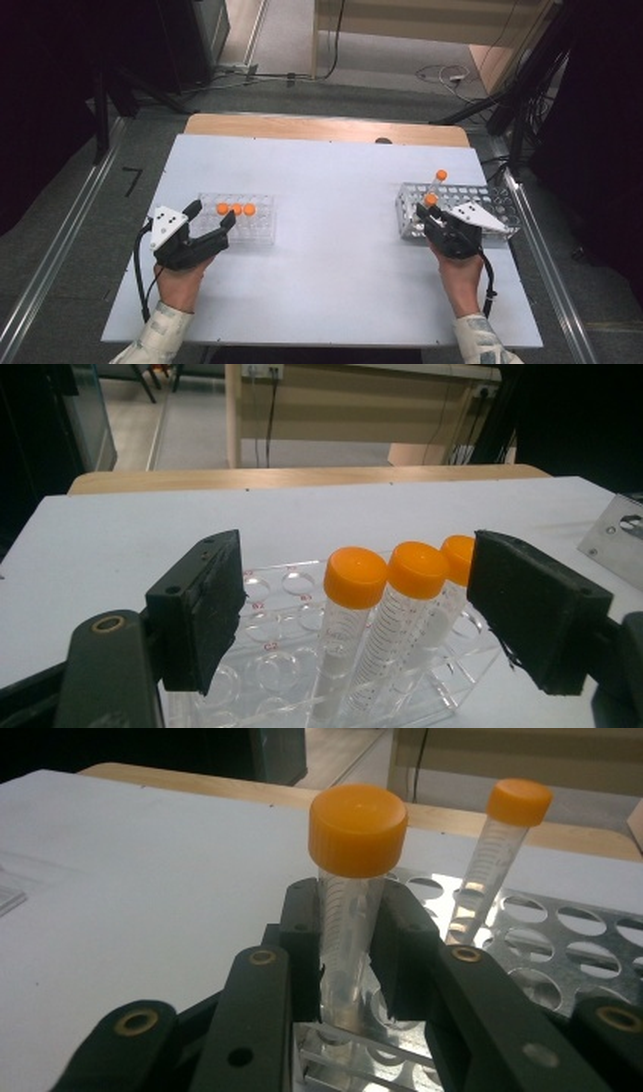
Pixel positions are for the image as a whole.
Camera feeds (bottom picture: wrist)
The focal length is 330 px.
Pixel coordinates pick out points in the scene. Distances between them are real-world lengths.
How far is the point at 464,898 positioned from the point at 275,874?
183 millimetres

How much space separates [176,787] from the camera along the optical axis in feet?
1.614

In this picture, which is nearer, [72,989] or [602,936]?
[602,936]

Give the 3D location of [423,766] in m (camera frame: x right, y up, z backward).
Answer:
(0.431, 0.601, -1.378)

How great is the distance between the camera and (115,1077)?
0.154 ft

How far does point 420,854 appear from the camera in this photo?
31.7 cm

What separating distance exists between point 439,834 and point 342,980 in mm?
296

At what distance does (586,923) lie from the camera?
0.490 ft

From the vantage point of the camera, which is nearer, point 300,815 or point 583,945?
point 583,945

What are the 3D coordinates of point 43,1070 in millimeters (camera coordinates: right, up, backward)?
(-150, -87, -177)

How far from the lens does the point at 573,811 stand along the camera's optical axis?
5.748ft

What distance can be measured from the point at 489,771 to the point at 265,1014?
4.962ft

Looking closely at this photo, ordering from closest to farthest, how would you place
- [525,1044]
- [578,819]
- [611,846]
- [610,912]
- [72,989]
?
[525,1044]
[610,912]
[72,989]
[611,846]
[578,819]

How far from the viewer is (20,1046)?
0.187 metres

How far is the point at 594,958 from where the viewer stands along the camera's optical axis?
5.20 inches

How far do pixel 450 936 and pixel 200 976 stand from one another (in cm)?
16.1

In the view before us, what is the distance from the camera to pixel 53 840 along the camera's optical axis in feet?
1.159

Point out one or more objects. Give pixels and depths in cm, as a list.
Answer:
- perforated metal rack (560,948): 13.6 cm
